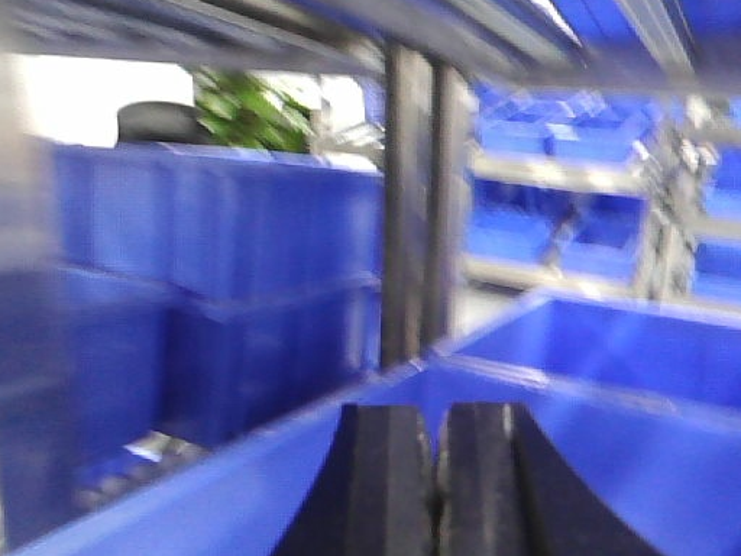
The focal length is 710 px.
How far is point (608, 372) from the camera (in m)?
1.036
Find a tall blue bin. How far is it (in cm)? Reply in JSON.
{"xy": [117, 313], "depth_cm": 73.0}
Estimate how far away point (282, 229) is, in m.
0.854
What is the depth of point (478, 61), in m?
0.883
